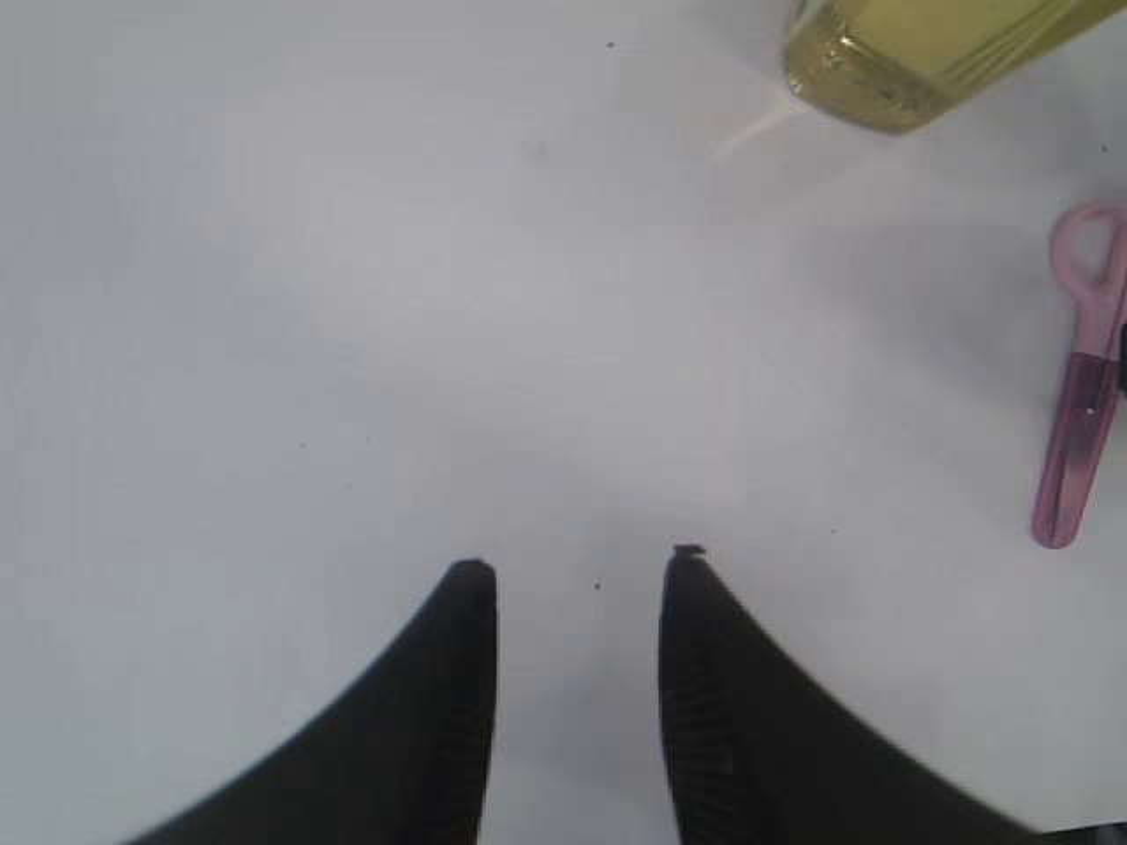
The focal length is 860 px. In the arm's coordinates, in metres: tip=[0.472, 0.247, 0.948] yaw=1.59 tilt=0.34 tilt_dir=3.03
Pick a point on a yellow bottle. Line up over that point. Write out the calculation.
Yellow bottle: at (914, 53)
Going straight down, the gripper lands at: (549, 468)
Error right in the image ≈ 0.106 m
Error up in the image ≈ 0.129 m
Image right, in the arm's axes = (cos(yaw), sin(yaw)) = (cos(1.59), sin(1.59)) = (-0.019, 1.000)
Image up, in the arm's axes = (-sin(yaw), cos(yaw)) = (-1.000, -0.019)
Move = error right × image right + error up × image up = 0.106 × (-0.019, 1.000) + 0.129 × (-1.000, -0.019) = (-0.131, 0.104) m
Target = tip + move = (0.472, 0.247) + (-0.131, 0.104) = (0.341, 0.351) m
Length of the move = √((-0.131)² + 0.104²) = 0.167 m
Already lined up (within 0.02 m)? 0.167 ≥ 0.02, so no
